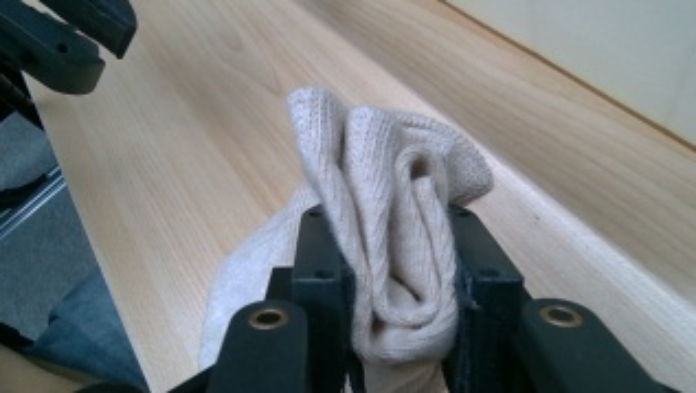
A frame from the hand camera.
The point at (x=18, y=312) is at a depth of 1139mm.
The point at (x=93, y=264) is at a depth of 1110mm.
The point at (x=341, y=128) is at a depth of 89mm.
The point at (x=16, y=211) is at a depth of 1314mm.
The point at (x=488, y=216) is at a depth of 180mm.
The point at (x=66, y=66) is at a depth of 145mm.
